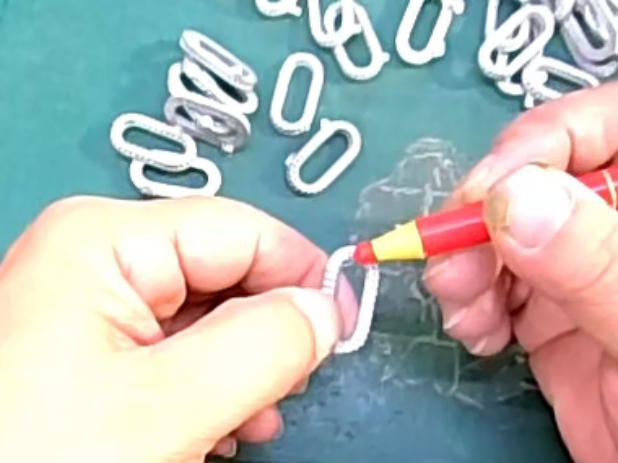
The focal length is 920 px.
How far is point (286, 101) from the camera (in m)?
0.26
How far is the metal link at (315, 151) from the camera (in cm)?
26.1
